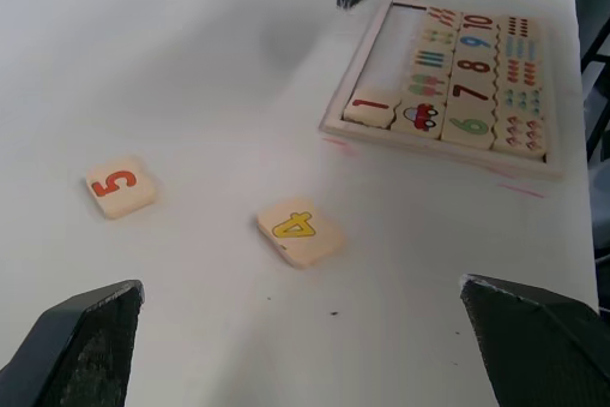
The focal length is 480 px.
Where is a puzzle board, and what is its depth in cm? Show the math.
Pixel: (441, 82)
Endpoints: (352, 60), (552, 101)
Size in pixels = √((552 − 352)² + (101 − 60)²) = 204 px
True size ≈ 13.1 cm
Distance = focal length × true size / size in pixels = 480 × 13.1 / 204 = 30.8 cm
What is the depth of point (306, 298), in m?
0.202
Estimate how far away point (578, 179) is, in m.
0.253
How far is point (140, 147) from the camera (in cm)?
27.0
